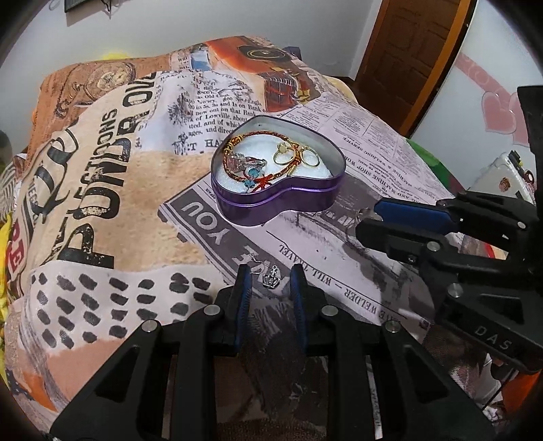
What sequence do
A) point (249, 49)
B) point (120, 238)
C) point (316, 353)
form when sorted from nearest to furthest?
point (316, 353), point (120, 238), point (249, 49)

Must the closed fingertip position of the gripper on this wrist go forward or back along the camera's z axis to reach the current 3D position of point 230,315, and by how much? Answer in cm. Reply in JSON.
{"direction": "back", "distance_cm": 5.2}

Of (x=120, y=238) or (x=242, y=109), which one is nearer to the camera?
(x=120, y=238)

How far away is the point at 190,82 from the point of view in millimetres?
209

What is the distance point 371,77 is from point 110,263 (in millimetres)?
2226

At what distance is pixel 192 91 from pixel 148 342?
26.0 cm

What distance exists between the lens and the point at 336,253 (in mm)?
140

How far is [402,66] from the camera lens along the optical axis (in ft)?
3.770

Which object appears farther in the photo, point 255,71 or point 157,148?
point 255,71

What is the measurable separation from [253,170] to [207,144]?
7.0cm

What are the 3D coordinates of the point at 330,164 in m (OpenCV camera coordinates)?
(0.047, -0.044, 0.159)

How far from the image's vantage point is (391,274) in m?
0.131

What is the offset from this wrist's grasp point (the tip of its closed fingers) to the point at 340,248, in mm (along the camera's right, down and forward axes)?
(49, -14, 11)

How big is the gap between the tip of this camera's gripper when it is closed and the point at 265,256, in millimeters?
12

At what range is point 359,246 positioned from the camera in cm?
14.2

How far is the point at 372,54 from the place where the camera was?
4.346 ft

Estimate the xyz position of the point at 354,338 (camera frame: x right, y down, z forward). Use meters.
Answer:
(0.029, 0.042, 0.061)

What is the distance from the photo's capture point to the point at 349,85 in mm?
1752

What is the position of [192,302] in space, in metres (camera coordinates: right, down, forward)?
(-0.043, 0.045, 0.100)

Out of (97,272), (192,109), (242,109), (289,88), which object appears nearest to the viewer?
(97,272)

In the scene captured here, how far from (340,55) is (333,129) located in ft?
6.449

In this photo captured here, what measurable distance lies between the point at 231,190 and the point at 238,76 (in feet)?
0.746

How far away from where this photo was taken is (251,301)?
116 millimetres

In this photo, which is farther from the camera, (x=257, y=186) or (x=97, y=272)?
(x=257, y=186)

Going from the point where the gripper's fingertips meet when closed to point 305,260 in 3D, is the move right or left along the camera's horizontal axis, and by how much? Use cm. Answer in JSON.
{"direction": "right", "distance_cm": 2.3}

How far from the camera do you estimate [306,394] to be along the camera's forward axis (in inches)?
3.06

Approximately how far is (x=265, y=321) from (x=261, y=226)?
68 millimetres
